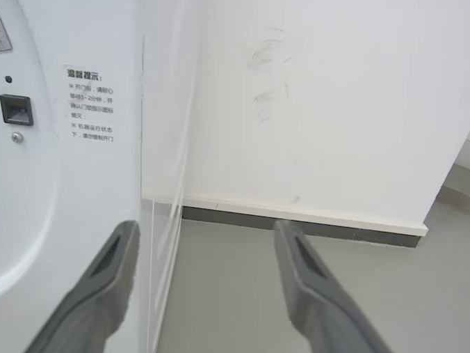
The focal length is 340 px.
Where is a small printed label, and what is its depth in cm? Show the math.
Position in the image: (92, 99)
Edge pixels: (89, 71), (89, 139)
Apparent span = 139 − 71 = 68 px
Physical span ≈ 4.7 cm
Distance = focal length × physical span ÷ apparent span = 340 × 4.7 ÷ 68 = 23.5 cm
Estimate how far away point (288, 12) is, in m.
0.72
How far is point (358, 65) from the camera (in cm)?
76.0
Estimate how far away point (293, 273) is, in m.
0.09
